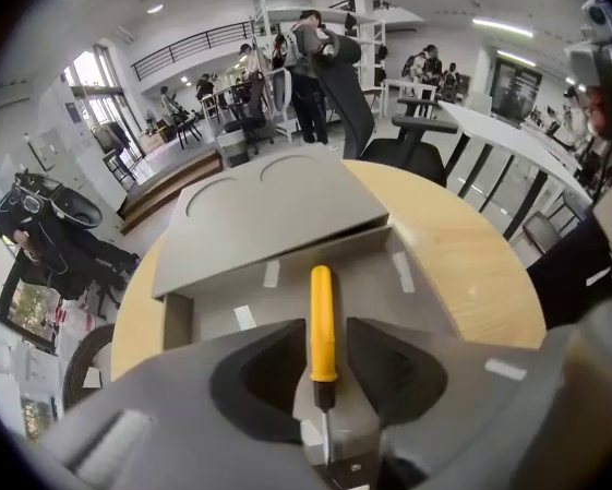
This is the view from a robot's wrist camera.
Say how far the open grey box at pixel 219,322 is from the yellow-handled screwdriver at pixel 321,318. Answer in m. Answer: 0.110 metres
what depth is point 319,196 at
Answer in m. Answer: 0.169 metres
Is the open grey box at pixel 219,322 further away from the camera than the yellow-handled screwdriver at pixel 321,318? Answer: yes
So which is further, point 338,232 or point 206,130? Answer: point 206,130
